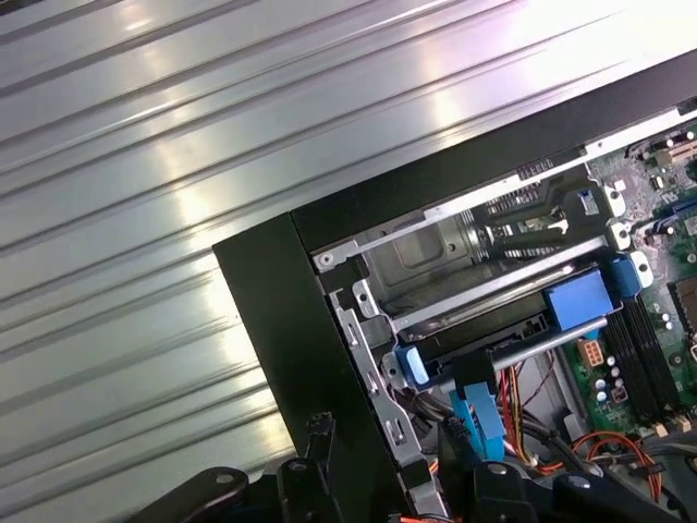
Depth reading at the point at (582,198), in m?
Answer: 0.215
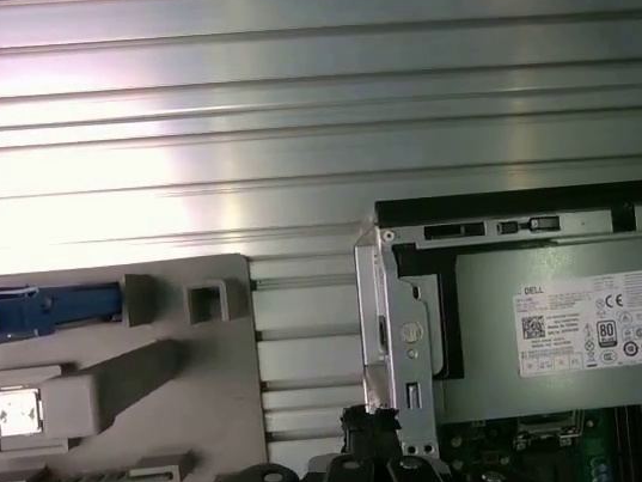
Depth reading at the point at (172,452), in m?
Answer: 0.357
